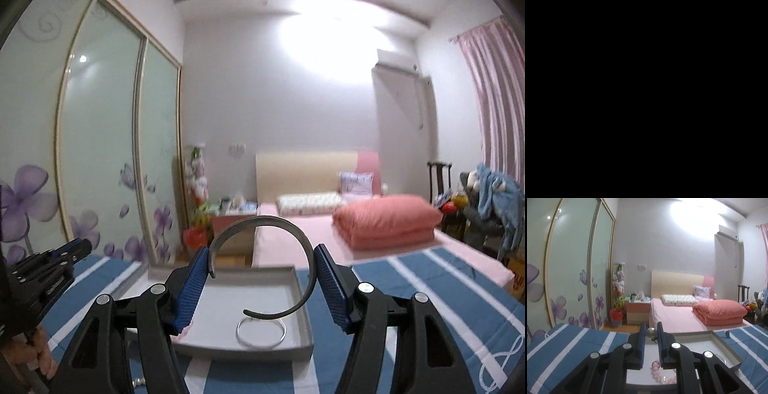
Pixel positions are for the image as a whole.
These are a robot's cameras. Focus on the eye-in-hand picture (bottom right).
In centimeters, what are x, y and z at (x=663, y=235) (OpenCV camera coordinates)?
(33.7, -129.4, 202.1)

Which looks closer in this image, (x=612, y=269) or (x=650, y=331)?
(x=650, y=331)

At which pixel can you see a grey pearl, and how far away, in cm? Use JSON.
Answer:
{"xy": [650, 332], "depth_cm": 11.3}

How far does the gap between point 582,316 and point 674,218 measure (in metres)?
2.61

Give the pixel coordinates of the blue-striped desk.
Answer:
(564,350)

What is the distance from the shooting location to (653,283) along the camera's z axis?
7.020 ft

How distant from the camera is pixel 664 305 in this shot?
5.833ft

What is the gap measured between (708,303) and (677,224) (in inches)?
73.87

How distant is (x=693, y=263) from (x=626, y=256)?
145.7 cm

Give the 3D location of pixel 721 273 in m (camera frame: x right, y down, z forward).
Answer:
(1.828, -0.580, 2.161)

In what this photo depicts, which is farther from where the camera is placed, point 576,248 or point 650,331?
point 576,248

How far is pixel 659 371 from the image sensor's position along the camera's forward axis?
209mm

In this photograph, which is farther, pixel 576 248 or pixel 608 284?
pixel 608 284

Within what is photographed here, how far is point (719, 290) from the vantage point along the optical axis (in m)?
2.23

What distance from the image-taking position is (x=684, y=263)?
2129mm

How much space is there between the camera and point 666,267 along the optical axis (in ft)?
7.03

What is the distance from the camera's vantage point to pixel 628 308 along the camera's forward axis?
6.361ft

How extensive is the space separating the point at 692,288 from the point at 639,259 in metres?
1.28

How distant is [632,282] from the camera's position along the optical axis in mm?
2194
